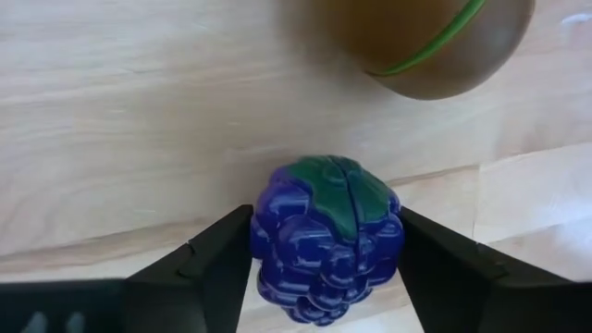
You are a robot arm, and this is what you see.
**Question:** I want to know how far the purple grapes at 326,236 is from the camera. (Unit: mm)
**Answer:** 80 millimetres from the camera.

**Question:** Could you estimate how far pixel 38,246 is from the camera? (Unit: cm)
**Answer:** The depth is 9.9 centimetres.

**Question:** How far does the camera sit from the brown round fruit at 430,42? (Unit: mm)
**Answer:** It's roughly 72 millimetres from the lens.

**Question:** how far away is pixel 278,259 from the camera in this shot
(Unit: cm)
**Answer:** Somewhere near 8.3 centimetres.

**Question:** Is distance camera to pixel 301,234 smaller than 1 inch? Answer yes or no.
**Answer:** No

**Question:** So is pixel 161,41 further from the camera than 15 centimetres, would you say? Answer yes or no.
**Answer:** No

